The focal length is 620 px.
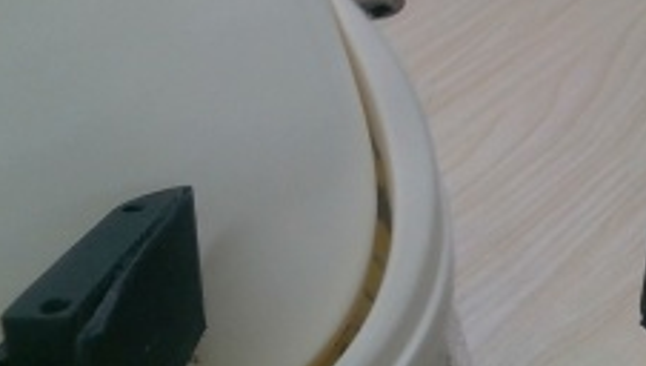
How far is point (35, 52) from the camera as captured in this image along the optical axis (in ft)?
0.338

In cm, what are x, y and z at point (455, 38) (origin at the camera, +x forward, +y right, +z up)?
(40.8, 8.9, 9.6)

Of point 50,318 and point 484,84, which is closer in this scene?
point 50,318

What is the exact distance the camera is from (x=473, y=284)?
0.282m

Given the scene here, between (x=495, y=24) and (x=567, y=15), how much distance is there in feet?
0.173

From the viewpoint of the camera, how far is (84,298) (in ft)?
0.222

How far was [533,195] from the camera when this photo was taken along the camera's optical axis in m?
0.315

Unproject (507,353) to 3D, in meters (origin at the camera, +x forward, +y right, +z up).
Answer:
(0.259, 0.079, -0.072)

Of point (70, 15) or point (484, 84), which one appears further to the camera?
point (484, 84)

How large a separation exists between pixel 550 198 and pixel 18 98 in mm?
269

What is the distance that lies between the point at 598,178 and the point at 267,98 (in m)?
0.260

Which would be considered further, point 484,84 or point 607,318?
point 484,84

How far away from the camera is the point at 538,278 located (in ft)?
0.926

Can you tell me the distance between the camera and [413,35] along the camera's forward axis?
411 mm

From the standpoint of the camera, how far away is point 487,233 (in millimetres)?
301

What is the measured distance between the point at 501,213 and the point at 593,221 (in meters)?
0.046

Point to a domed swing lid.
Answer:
(44,110)

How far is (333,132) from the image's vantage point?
11.8 centimetres
